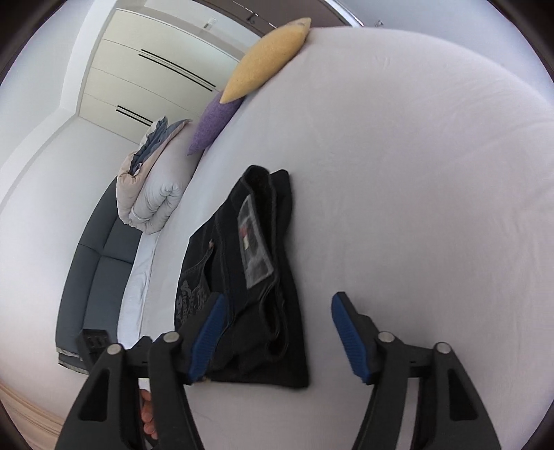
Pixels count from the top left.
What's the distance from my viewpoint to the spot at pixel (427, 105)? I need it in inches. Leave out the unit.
4.8
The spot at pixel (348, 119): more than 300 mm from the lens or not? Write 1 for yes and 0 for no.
0
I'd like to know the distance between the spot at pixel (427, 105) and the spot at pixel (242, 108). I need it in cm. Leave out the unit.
77.0
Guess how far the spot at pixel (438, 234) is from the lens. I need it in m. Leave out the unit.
0.100
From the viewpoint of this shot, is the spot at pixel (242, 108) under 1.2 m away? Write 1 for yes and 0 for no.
1
